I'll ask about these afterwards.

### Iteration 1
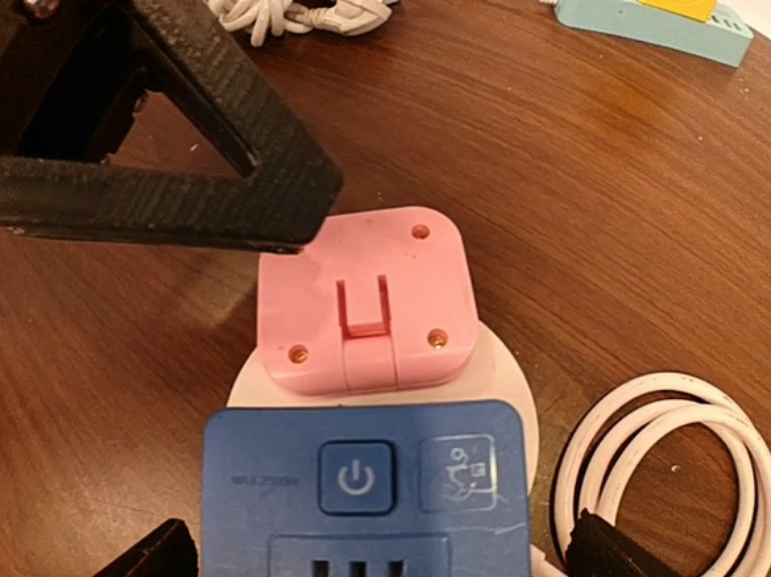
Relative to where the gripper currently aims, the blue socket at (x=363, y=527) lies 0.00 m left and 0.03 m up.

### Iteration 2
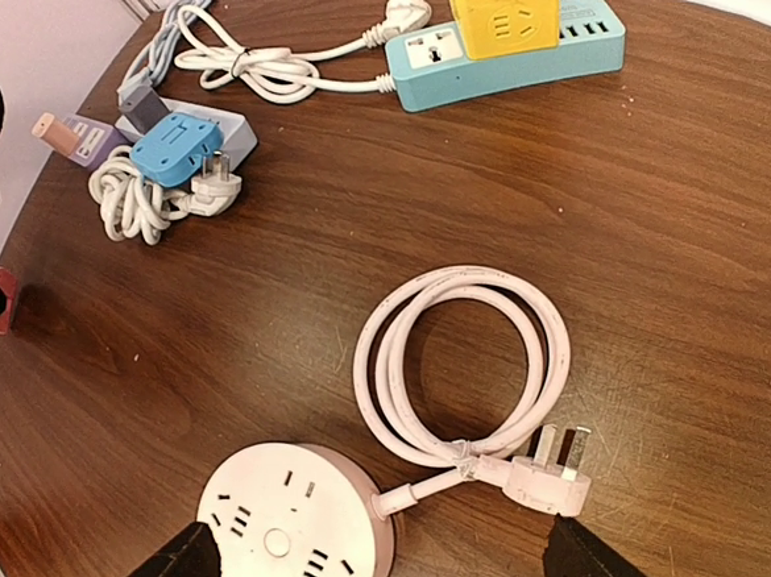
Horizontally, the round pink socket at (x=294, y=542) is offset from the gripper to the left.

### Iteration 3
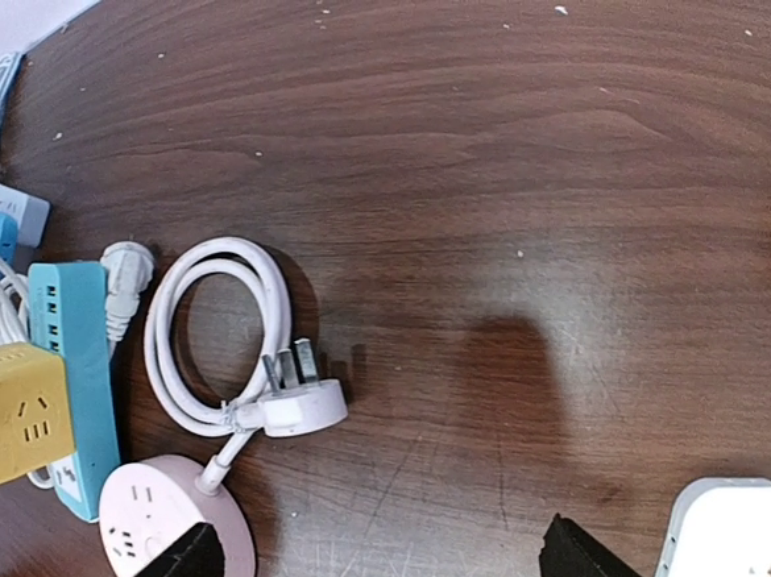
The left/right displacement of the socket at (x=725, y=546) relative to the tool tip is 0.14 m right.

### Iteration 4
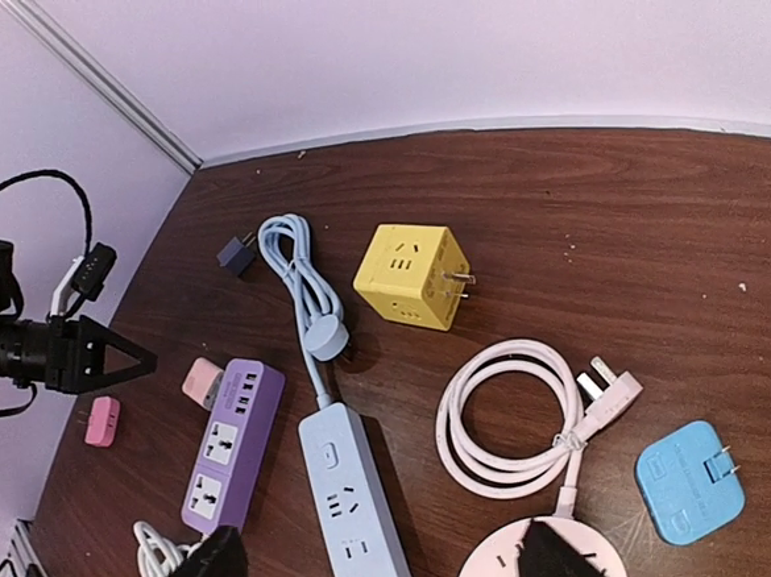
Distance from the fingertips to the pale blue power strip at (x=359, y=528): 0.20 m.

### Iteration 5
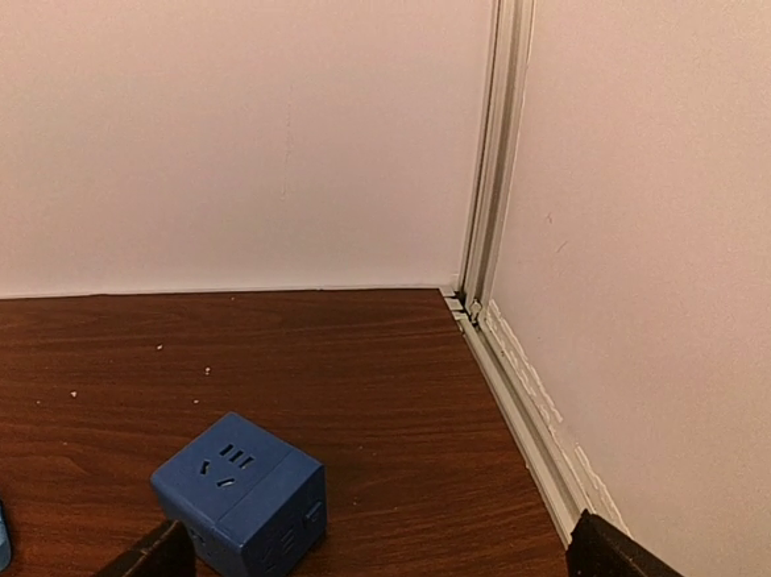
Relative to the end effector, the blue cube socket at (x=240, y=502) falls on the left.
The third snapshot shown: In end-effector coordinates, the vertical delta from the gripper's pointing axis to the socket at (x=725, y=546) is 0.05 m down.
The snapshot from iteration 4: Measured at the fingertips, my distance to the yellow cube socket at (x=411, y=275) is 0.23 m.
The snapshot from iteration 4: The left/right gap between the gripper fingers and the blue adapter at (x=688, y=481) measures 0.18 m right.
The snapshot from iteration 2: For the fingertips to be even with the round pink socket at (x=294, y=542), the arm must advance 0.07 m.
